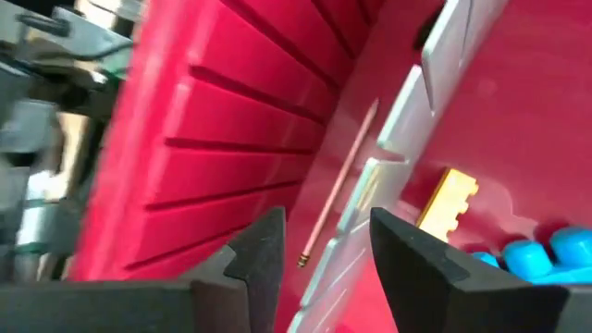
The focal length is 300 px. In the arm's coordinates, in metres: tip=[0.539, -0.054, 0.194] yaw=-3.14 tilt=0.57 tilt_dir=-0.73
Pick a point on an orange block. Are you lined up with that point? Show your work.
Orange block: pixel (449, 198)
Where the gripper would land: (399, 188)
Error right in the picture ~ 0.041 m
Error up in the picture ~ -0.005 m
Picture right, in the arm's axes = (cos(yaw), sin(yaw)) = (cos(-3.14), sin(-3.14)) = (-1.000, -0.002)
Picture up, in the arm's axes = (-sin(yaw), cos(yaw)) = (0.002, -1.000)
Move = error right * picture right + error up * picture up = 0.041 * (-1.000, -0.002) + (-0.005) * (0.002, -1.000) = (-0.041, 0.005) m
Target = tip + move = (0.539, -0.054) + (-0.041, 0.005) = (0.498, -0.049) m
Distance to move = sqrt((-0.041)**2 + 0.005**2) = 0.041 m
Lined up (within 0.02 m)? 0.041 >= 0.02, so no
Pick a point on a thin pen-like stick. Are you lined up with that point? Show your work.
Thin pen-like stick: pixel (340, 177)
Where the gripper would land: (399, 188)
Error right in the picture ~ -0.057 m
Error up in the picture ~ 0.010 m
Picture right, in the arm's axes = (cos(yaw), sin(yaw)) = (cos(-3.14), sin(-3.14)) = (-1.000, -0.002)
Picture up, in the arm's axes = (-sin(yaw), cos(yaw)) = (0.002, -1.000)
Move = error right * picture right + error up * picture up = -0.057 * (-1.000, -0.002) + 0.010 * (0.002, -1.000) = (0.057, -0.010) m
Target = tip + move = (0.539, -0.054) + (0.057, -0.010) = (0.596, -0.064) m
Distance to move = sqrt(0.057**2 + (-0.010)**2) = 0.058 m
Lined up (within 0.02 m)? 0.058 >= 0.02, so no
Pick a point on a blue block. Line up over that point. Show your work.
Blue block: pixel (536, 254)
Where the gripper would land: (399, 188)
Error right in the picture ~ 0.101 m
Error up in the picture ~ -0.046 m
Picture right, in the arm's axes = (cos(yaw), sin(yaw)) = (cos(-3.14), sin(-3.14)) = (-1.000, -0.002)
Picture up, in the arm's axes = (-sin(yaw), cos(yaw)) = (0.002, -1.000)
Move = error right * picture right + error up * picture up = 0.101 * (-1.000, -0.002) + (-0.046) * (0.002, -1.000) = (-0.101, 0.046) m
Target = tip + move = (0.539, -0.054) + (-0.101, 0.046) = (0.438, -0.008) m
Distance to move = sqrt((-0.101)**2 + 0.046**2) = 0.111 m
Lined up already (within 0.02 m)? 0.111 >= 0.02, so no
